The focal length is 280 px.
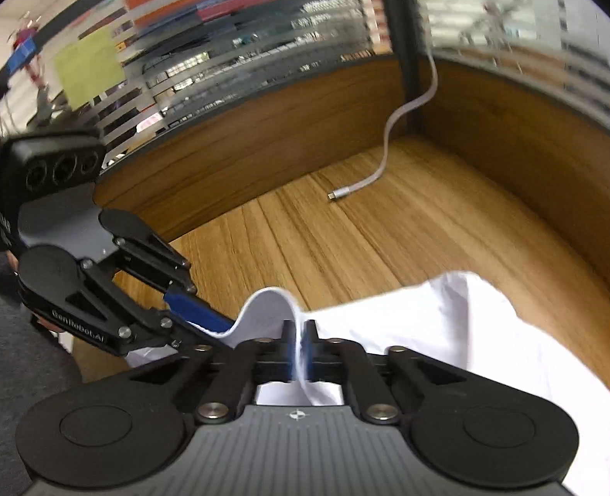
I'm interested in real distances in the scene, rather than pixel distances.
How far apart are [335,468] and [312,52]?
393 mm

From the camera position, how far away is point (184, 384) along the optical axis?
62 mm

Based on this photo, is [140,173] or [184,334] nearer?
[184,334]

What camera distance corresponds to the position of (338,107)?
0.353 meters

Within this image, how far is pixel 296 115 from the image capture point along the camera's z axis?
34.3cm

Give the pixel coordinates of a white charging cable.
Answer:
[365,183]

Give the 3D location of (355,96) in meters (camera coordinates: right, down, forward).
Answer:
(0.071, -0.209, 0.349)

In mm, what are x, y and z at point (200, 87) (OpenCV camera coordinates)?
(-125, -196, 288)

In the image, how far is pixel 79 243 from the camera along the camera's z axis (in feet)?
0.429

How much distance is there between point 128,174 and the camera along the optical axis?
1.011ft

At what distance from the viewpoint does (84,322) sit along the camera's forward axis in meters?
0.105

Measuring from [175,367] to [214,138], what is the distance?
0.318 meters

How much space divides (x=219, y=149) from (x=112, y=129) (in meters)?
0.146

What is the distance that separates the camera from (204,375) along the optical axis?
0.241 ft

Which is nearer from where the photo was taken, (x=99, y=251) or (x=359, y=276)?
(x=99, y=251)

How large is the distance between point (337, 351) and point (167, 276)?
129mm

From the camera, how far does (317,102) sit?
0.340 meters

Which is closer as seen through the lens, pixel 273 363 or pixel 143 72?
pixel 273 363
